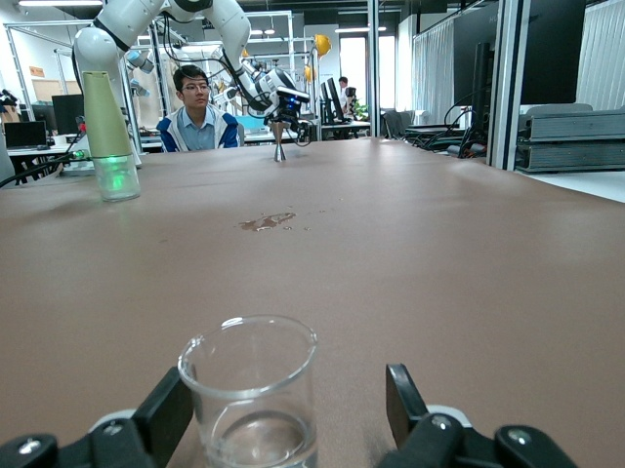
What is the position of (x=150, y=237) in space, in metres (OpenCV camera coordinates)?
(-0.211, 0.002, 0.485)

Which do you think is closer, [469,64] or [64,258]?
[64,258]

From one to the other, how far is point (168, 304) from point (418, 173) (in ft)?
2.187

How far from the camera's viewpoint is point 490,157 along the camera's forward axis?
0.768 m

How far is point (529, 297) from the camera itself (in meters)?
0.278

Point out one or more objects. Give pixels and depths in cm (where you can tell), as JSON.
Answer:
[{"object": "seated person", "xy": [200, 113], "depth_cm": 216.9}, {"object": "tall olive-green bottle", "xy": [105, 117], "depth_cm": 67.7}, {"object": "tiny clear glass cup", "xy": [252, 396]}, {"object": "small wet spill", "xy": [266, 221], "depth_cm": 52.7}]

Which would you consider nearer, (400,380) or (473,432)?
(473,432)

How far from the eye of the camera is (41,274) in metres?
0.382

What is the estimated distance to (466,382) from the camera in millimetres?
197

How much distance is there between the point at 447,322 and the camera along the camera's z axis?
254 mm

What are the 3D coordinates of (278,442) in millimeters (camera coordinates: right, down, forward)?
(-15, 84, 153)

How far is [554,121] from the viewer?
0.787 metres

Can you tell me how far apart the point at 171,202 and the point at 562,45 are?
1088 millimetres

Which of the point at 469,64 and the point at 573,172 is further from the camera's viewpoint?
the point at 469,64

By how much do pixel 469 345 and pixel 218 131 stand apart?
224.3 centimetres

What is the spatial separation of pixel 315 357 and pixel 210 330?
82 millimetres

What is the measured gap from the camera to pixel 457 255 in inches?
14.44

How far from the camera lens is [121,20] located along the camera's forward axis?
1.038 meters
